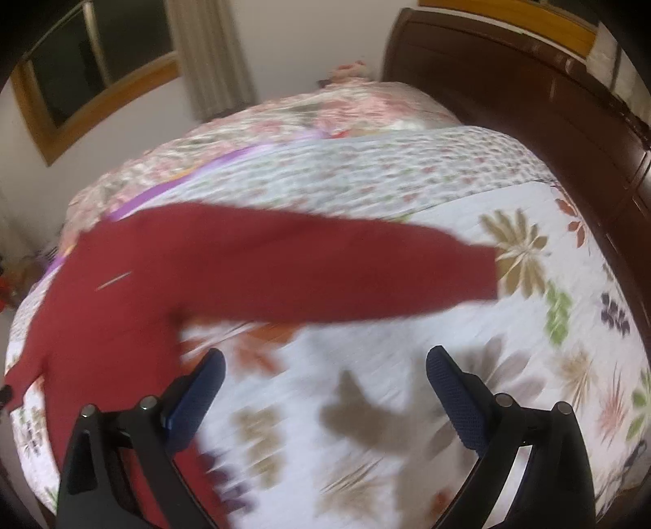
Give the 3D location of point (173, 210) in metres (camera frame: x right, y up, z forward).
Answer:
(-0.227, 0.099, 0.314)

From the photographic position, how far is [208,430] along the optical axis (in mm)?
214

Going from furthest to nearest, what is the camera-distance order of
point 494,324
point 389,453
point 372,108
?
point 372,108 > point 494,324 > point 389,453

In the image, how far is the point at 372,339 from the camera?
261mm

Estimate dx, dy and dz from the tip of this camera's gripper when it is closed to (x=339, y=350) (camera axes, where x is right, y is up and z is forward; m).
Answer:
(0.014, -0.042, 0.127)

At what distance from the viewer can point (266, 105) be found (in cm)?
100.9

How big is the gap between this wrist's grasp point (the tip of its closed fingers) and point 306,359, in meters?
0.14

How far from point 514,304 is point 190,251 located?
41.8 centimetres

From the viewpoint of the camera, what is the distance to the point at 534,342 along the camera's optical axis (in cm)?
21.4

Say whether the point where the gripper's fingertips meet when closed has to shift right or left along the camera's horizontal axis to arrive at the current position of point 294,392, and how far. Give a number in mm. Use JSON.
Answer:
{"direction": "left", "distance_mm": 33}

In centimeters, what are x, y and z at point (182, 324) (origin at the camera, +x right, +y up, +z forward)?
(-17.1, -5.7, 26.0)

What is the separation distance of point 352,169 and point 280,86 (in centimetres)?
165.9

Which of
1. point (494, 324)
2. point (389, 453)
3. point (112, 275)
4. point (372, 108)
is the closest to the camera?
point (389, 453)

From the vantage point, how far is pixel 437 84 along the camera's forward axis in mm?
785

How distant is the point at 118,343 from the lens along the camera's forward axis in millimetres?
255

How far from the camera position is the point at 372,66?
1293 millimetres

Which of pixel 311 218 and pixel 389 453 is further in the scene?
pixel 311 218

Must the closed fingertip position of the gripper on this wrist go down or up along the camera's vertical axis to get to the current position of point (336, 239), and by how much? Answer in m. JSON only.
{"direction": "up", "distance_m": 0.081}

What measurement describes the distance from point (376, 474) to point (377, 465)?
0.01m

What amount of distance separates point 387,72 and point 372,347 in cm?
149.3

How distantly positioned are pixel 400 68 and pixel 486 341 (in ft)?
4.55

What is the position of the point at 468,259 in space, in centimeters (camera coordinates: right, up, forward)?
(17.8, 2.1, 27.3)

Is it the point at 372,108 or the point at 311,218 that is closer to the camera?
the point at 311,218

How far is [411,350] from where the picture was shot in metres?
0.25

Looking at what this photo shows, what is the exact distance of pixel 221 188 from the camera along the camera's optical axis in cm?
32.0

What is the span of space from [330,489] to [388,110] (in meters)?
0.98

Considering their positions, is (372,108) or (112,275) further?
(372,108)
